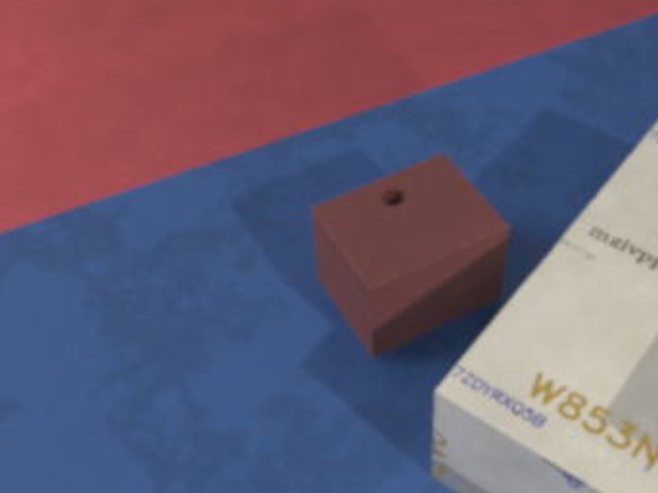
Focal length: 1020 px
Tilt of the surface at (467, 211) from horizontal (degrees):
0
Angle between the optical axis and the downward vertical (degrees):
41
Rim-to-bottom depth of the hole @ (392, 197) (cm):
1
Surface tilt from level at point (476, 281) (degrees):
90
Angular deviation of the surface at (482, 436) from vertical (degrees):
0
